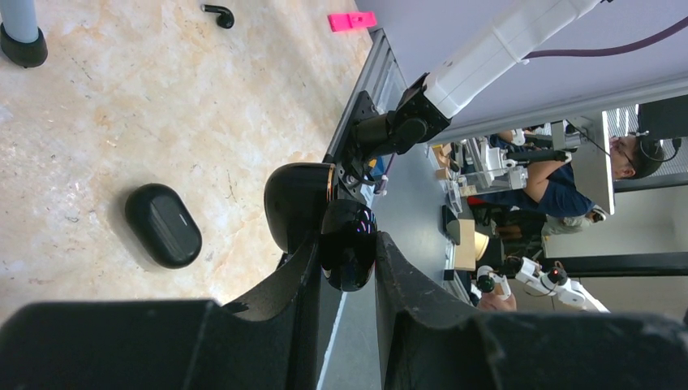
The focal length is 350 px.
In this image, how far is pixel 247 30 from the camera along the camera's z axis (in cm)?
38.1

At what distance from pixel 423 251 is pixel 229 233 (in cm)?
52.3

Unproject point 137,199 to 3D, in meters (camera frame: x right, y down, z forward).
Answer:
(-0.146, 0.003, 0.239)

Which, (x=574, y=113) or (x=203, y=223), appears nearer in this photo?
(x=203, y=223)

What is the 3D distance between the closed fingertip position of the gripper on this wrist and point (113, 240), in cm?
18.4

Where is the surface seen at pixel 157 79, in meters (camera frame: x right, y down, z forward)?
(-0.155, -0.094, 0.281)

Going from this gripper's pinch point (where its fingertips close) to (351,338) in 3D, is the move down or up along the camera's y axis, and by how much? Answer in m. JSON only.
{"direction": "down", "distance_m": 0.173}

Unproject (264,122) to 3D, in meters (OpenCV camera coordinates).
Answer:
(-0.093, -0.080, 0.386)

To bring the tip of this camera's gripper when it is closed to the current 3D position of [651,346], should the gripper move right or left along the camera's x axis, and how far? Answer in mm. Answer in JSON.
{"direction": "right", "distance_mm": 28}

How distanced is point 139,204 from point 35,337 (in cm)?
23.7

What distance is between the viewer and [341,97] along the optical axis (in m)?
0.548

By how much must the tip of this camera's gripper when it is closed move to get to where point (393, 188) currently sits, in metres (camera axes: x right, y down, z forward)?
(0.082, -0.031, 0.516)

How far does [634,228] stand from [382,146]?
15.403 ft

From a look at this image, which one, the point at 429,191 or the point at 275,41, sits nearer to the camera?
the point at 275,41

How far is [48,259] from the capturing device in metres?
0.205

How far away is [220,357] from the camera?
0.037m

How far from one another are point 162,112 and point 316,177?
0.206m

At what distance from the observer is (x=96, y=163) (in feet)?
0.767

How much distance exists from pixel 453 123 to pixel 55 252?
81.0 centimetres

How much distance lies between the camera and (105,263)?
23.1 cm

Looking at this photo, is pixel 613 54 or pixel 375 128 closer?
pixel 375 128

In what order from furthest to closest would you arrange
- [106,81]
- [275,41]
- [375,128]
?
1. [375,128]
2. [275,41]
3. [106,81]

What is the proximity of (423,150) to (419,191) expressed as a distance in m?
0.129

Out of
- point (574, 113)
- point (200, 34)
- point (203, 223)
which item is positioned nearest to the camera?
point (203, 223)

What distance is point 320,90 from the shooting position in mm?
498

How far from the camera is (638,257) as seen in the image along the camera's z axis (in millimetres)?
3687

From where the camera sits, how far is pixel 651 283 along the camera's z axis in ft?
11.616
